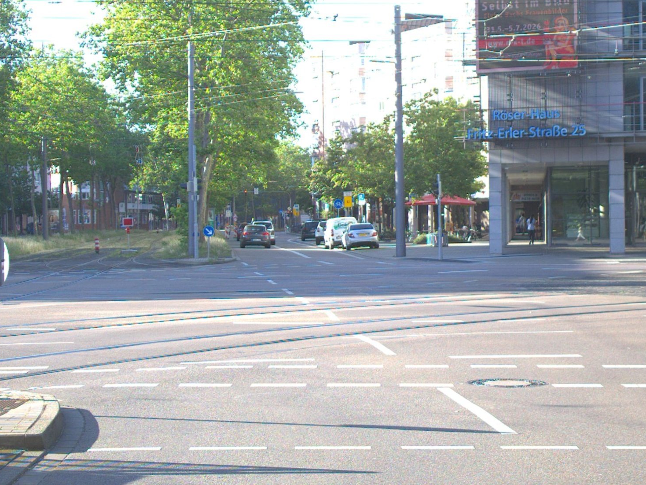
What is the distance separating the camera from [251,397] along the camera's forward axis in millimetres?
13438

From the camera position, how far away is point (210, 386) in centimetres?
1419

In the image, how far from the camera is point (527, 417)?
11966 mm

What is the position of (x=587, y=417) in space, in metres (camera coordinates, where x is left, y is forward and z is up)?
(-2.12, 12.06, -1.39)

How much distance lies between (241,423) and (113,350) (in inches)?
294

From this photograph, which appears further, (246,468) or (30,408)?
(30,408)

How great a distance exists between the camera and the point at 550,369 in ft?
52.0

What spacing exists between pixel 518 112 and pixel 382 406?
5116 centimetres

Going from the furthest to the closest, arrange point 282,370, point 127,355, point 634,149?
point 634,149 > point 127,355 > point 282,370

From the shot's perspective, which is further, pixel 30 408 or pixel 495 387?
pixel 495 387

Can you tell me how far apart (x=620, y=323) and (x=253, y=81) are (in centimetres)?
5782

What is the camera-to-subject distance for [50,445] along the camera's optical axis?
1014cm

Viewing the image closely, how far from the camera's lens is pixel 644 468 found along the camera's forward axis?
31.4 ft

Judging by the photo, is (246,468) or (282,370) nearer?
(246,468)

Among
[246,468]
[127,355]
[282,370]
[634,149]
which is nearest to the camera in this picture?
[246,468]

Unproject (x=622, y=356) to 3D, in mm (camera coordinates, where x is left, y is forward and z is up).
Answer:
(-3433, 17276, -1291)

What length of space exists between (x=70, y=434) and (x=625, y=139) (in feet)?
177

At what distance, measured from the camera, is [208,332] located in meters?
21.5

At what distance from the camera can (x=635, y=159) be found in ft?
205

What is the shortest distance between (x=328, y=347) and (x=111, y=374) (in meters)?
3.85

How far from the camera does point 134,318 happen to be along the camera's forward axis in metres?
25.0

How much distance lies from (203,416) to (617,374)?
5.13 metres

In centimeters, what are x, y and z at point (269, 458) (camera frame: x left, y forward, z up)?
(35, 1001, -142)
